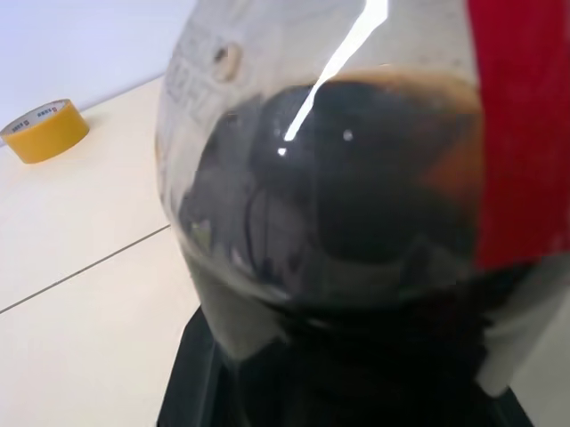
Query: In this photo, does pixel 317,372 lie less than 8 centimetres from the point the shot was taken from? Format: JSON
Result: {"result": true}
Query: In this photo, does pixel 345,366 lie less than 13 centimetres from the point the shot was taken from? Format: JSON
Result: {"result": true}
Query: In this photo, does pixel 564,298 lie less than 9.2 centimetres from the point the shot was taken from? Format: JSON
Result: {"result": false}
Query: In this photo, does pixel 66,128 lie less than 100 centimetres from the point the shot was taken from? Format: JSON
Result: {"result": true}
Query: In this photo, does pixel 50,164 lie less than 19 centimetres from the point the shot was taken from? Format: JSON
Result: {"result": false}
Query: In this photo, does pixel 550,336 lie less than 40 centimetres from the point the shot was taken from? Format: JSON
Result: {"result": true}
